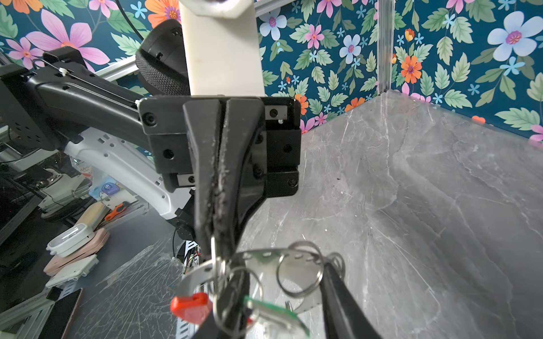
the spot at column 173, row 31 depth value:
17.0 cm
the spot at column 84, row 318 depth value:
45.3 cm
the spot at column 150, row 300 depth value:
43.3 cm
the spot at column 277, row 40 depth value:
60.8 cm
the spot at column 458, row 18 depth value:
48.1 cm
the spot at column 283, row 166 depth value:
14.5 cm
